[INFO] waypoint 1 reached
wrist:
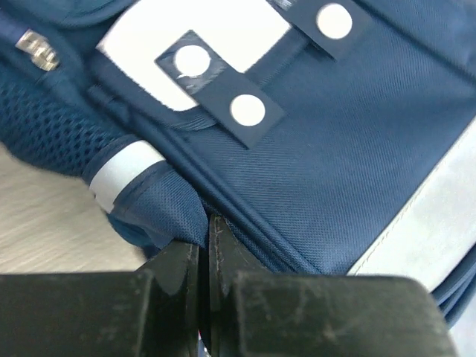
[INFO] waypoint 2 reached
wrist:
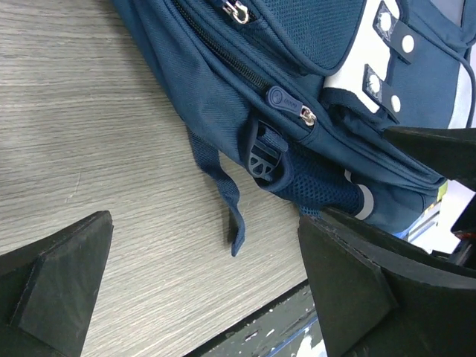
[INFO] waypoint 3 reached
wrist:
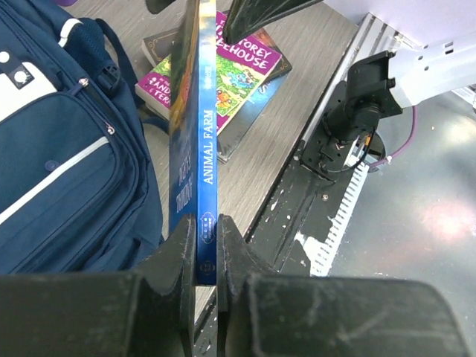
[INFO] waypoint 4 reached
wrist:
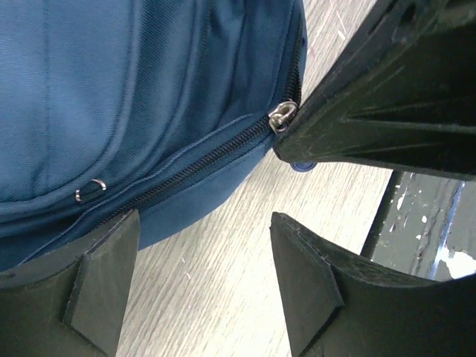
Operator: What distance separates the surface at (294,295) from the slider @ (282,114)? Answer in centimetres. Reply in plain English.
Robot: About 8.0 cm, straight-line.
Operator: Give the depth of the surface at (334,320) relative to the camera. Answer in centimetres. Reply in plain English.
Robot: 7.8 cm from the camera.
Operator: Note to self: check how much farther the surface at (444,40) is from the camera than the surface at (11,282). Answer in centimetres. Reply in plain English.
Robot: by 3.2 cm
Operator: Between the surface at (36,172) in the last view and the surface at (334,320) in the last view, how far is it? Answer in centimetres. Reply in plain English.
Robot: Approximately 11.3 cm.
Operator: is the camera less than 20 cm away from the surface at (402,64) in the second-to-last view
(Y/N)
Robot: N
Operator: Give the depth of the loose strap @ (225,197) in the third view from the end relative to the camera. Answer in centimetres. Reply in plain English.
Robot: Roughly 27.5 cm from the viewpoint.
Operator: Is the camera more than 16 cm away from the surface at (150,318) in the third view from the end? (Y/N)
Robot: Y
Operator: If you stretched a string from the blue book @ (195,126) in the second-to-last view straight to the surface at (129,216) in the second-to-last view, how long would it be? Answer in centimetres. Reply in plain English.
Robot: The distance is about 23.3 cm.
